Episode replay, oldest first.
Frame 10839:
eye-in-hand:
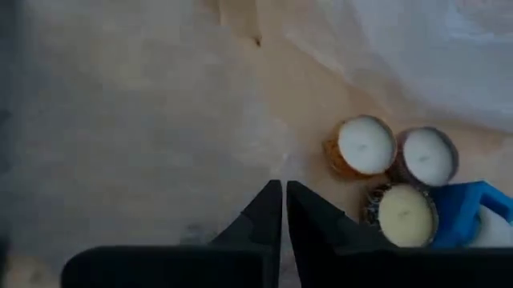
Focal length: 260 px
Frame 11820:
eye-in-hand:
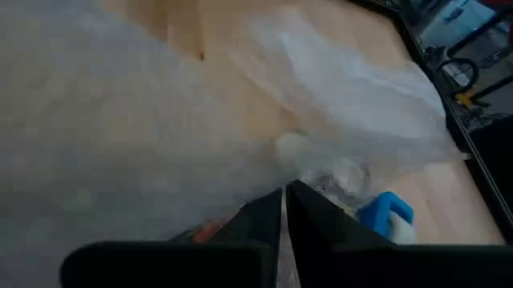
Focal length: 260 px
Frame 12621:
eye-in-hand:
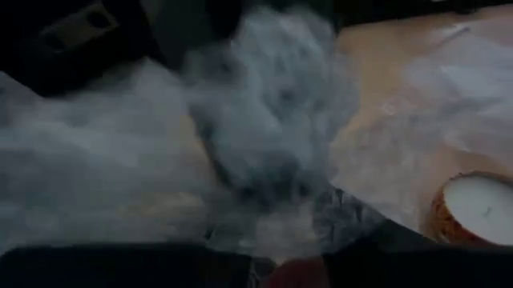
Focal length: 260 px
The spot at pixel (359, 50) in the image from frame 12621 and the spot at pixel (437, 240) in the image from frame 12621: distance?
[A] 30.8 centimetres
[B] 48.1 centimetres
A
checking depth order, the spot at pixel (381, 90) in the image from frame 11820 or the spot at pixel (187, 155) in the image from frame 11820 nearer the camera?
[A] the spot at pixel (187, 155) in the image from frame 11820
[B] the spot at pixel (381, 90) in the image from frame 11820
A
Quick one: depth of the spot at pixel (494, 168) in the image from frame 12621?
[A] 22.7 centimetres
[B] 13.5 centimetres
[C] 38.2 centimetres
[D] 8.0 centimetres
A
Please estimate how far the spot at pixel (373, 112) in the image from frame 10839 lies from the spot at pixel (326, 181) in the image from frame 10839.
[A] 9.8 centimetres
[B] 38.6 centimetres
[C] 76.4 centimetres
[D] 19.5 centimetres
A
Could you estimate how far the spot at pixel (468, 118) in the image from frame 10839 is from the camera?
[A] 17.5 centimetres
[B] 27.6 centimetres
B
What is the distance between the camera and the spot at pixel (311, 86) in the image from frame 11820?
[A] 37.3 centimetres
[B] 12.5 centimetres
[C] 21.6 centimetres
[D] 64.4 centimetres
A
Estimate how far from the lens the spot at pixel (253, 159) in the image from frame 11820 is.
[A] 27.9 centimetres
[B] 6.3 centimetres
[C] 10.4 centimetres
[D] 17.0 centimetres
A
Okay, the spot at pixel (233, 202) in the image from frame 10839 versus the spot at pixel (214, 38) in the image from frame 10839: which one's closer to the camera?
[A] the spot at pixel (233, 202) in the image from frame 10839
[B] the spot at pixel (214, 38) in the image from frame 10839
A
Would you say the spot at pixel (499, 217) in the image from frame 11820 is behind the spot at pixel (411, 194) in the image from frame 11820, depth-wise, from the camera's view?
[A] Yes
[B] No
A
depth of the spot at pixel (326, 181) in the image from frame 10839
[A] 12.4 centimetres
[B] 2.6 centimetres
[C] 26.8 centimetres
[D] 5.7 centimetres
C
